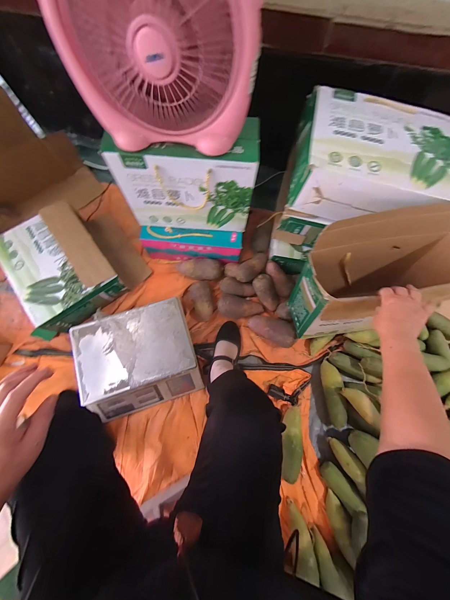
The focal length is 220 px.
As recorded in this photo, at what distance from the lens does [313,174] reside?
497 mm

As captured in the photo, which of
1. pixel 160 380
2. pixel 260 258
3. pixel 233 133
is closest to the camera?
pixel 233 133

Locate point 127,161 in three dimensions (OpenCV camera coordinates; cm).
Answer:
(-22.7, -32.4, 52.4)

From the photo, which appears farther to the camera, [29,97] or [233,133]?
[29,97]

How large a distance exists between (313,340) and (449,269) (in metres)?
0.41

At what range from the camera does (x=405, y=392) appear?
32.0cm

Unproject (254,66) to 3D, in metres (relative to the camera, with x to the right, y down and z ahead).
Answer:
(0.051, -0.399, 0.383)

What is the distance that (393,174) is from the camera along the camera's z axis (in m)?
0.49

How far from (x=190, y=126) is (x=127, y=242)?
1.914ft

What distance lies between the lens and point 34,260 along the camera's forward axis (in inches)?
27.92

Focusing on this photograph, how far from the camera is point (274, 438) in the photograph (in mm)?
350

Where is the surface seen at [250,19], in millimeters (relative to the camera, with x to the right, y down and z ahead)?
(38, -415, 332)

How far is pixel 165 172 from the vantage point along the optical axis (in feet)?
1.80

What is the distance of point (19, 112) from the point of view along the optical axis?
82.6 centimetres

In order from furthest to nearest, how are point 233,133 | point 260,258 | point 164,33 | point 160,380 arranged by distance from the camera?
point 260,258, point 160,380, point 233,133, point 164,33

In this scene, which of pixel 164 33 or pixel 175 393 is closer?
pixel 164 33

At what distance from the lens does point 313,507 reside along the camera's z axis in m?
0.68

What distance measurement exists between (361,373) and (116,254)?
3.178 feet

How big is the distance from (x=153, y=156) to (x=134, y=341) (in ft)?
1.65

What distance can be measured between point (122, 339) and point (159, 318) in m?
0.12

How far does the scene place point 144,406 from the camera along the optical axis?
72.1 cm

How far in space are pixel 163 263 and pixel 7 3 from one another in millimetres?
828
